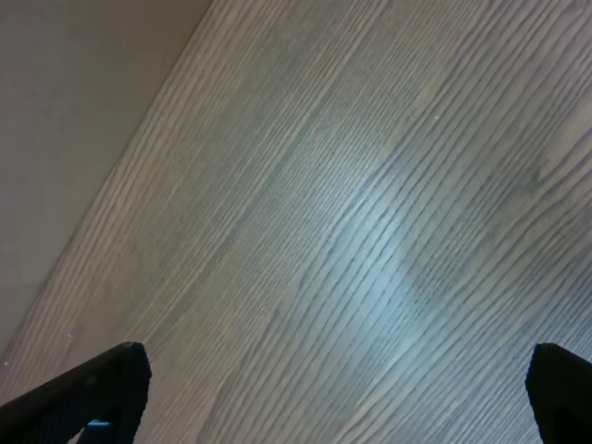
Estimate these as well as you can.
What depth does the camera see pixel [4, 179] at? 15.2 inches
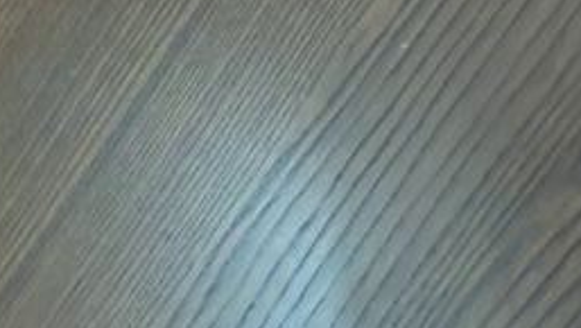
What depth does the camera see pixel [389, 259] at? 14.7 inches
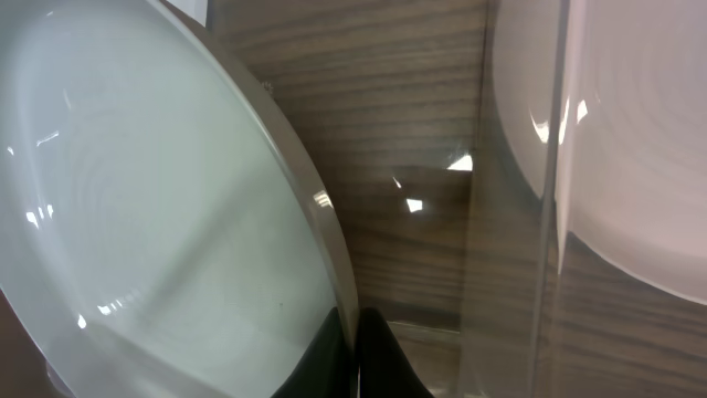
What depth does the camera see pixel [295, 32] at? 7.3 inches
